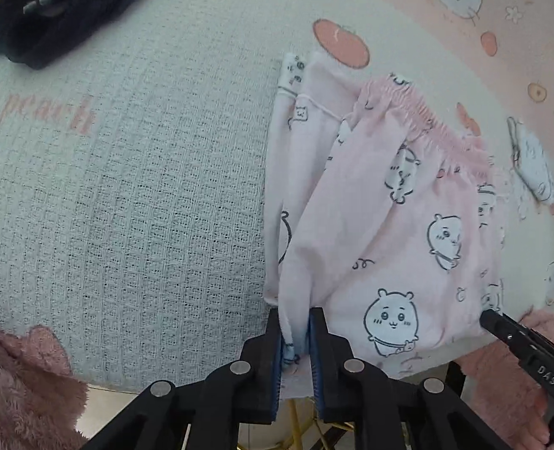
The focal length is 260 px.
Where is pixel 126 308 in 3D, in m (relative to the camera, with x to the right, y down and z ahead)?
(-0.072, 0.037, 0.106)

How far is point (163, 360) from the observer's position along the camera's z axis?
10.8 cm

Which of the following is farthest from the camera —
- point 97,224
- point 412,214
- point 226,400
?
point 412,214

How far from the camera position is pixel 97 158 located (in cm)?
10.8

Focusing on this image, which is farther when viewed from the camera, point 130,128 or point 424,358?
point 424,358

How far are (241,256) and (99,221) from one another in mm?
74

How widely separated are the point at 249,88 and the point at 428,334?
19.3 cm

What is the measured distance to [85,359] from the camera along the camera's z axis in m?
0.09

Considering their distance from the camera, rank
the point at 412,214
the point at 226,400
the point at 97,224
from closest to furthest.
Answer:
the point at 226,400
the point at 97,224
the point at 412,214

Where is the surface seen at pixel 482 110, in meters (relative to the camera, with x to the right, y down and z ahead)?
(0.284, -0.174, 0.260)

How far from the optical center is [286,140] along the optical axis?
0.460 ft

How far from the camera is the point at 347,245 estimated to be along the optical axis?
0.13 metres

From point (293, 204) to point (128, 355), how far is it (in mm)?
112

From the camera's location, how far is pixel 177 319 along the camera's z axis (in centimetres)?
11.4

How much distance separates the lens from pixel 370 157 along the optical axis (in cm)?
14.4

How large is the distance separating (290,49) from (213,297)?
0.543ft

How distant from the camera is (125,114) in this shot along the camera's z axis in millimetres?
115

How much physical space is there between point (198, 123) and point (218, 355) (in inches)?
4.70

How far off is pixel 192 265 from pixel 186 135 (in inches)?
2.60

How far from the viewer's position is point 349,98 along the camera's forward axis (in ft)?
0.52

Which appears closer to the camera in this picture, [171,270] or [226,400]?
[226,400]

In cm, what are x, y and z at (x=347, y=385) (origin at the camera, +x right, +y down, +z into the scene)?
(2.0, 4.6, 6.4)

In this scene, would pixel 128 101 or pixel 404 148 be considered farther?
pixel 404 148
